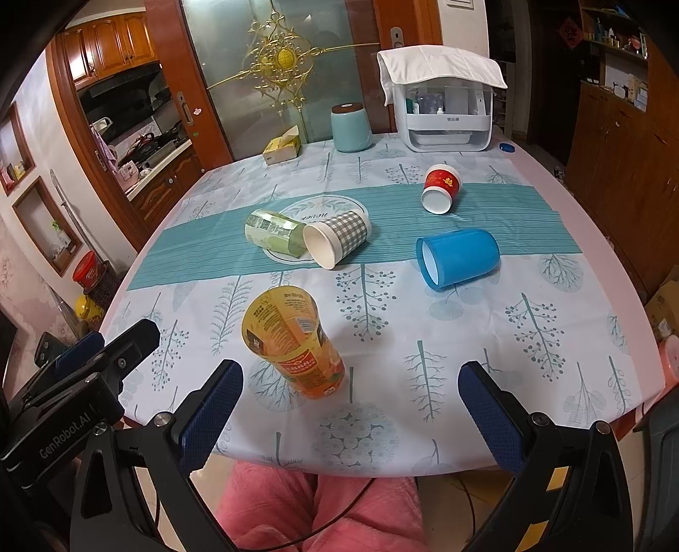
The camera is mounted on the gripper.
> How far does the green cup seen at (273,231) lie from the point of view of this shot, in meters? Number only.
0.50
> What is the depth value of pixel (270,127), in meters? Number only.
0.99
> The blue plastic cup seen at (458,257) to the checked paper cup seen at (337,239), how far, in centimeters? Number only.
21
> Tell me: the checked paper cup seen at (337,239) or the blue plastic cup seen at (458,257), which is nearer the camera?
blue plastic cup
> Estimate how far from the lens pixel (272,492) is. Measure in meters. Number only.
0.34
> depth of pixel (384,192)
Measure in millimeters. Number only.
648
